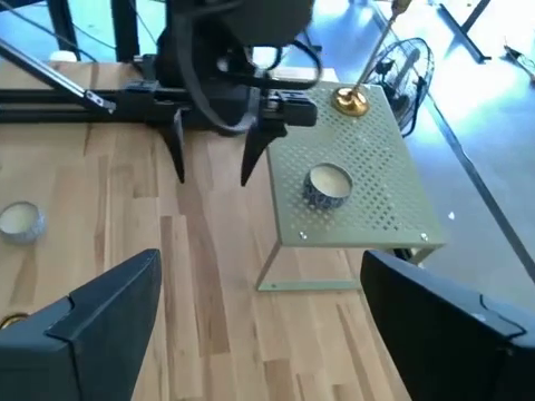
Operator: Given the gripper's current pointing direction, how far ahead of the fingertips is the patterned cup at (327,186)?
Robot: 0.354 m
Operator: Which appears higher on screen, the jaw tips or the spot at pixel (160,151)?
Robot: The spot at pixel (160,151)
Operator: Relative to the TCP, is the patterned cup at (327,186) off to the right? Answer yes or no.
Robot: Yes
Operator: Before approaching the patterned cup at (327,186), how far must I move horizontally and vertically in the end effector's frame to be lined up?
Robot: 0.110 m to the right / 0.092 m down
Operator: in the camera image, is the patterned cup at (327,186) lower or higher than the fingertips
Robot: Higher
